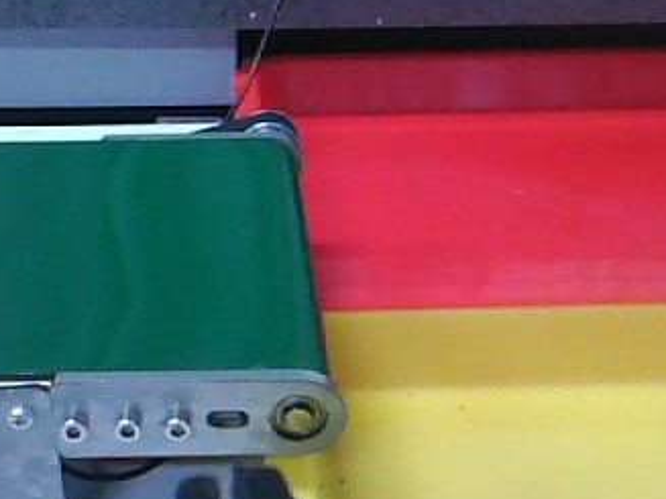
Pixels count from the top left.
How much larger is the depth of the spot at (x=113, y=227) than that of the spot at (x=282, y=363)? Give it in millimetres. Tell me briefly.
Approximately 60 millimeters.
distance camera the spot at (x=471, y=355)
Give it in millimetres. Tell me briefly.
Its depth is about 379 millimeters.
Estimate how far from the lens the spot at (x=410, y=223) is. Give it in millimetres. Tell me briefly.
It's roughly 486 millimeters from the lens.
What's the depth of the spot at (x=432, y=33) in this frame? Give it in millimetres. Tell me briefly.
Roughly 585 millimeters from the viewpoint.
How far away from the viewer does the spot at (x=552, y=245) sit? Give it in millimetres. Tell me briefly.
It's 475 millimeters away.
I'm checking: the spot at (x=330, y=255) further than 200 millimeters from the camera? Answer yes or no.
Yes.
